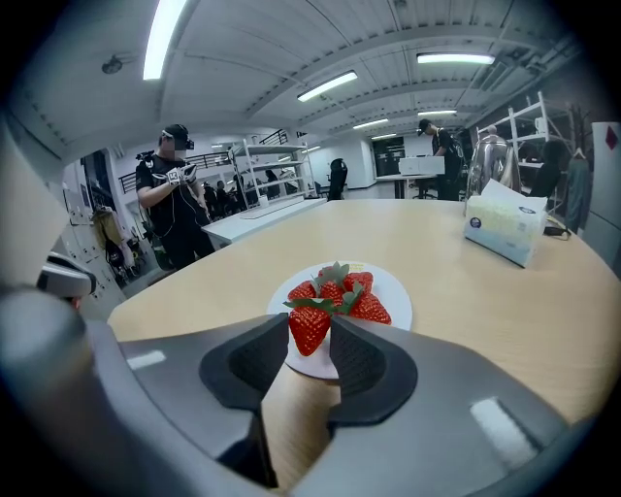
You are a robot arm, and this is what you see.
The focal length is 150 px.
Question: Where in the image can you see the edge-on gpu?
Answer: Not in view

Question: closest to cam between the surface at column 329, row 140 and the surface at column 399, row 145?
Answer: The surface at column 399, row 145

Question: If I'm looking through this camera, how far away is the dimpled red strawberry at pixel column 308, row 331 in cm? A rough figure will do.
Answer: 10 cm

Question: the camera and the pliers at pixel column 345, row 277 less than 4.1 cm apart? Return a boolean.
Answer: No pliers in view

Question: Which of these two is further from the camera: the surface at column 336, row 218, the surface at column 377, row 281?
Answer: The surface at column 336, row 218

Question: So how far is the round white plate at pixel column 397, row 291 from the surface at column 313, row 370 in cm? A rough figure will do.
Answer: 11 cm

